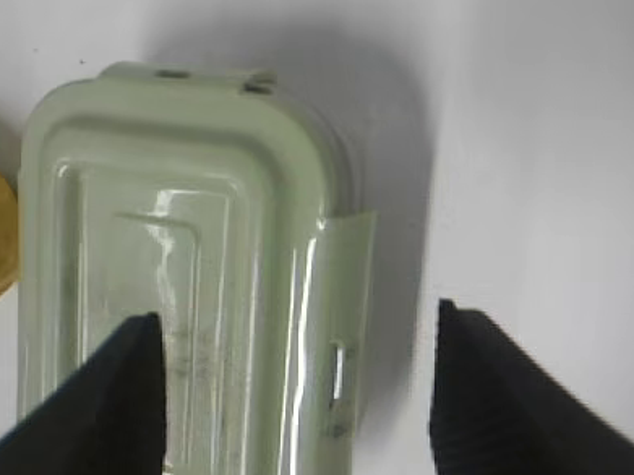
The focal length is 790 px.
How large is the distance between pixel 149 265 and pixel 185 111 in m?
0.043

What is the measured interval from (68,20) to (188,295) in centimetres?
13.0

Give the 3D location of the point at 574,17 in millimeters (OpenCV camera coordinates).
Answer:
(68, -59, 210)

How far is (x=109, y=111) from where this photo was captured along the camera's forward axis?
211 mm

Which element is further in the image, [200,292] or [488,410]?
[200,292]

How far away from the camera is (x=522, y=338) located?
23.5 cm

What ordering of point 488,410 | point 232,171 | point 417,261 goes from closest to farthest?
1. point 488,410
2. point 232,171
3. point 417,261

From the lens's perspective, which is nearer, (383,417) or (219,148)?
(219,148)

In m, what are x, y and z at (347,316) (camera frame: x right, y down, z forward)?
(0.008, 0.020, 0.206)

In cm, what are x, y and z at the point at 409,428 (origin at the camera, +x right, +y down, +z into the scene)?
(2.9, 6.1, 25.7)

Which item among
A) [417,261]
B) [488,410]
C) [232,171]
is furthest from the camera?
[417,261]

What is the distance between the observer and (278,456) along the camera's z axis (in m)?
0.210

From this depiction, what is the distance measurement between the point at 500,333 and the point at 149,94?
0.129 metres

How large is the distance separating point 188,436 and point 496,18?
5.61 inches

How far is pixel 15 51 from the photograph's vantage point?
0.966ft

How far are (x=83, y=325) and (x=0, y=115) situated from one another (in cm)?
11.8

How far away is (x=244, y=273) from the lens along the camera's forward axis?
20.0cm

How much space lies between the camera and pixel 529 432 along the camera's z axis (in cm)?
8.5

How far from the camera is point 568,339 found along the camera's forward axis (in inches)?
9.04

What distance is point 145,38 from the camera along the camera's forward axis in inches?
10.62

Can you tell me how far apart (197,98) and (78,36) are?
0.342 feet

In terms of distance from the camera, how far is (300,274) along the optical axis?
19.6 cm

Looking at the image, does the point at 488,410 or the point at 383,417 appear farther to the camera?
the point at 383,417
